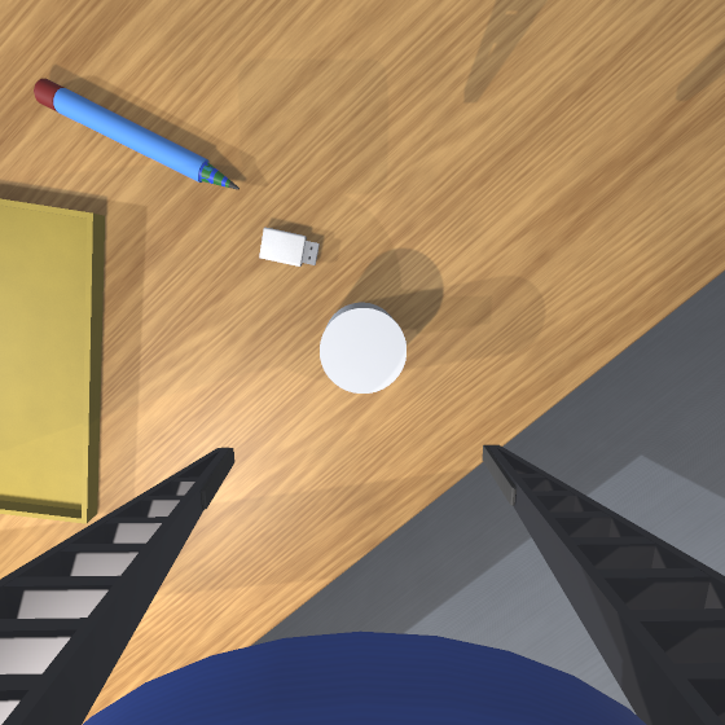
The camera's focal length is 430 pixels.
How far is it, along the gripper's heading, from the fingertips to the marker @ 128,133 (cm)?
14.9 cm
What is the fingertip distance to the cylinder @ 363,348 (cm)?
11.9 cm
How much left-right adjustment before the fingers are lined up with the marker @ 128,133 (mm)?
Left 134 mm
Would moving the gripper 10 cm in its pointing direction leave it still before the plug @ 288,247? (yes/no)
Yes
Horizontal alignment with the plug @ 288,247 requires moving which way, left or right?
Left
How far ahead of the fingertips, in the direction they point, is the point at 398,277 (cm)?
16.3 cm
